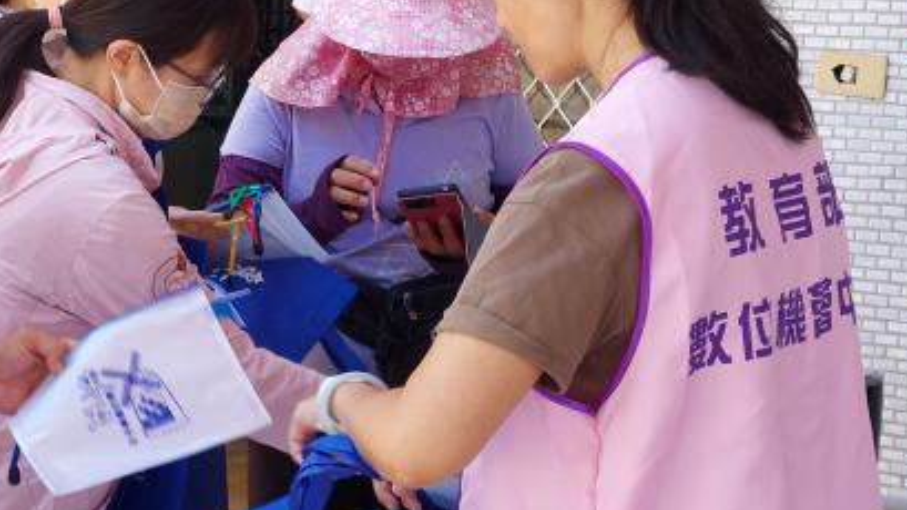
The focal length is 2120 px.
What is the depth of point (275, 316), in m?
2.869
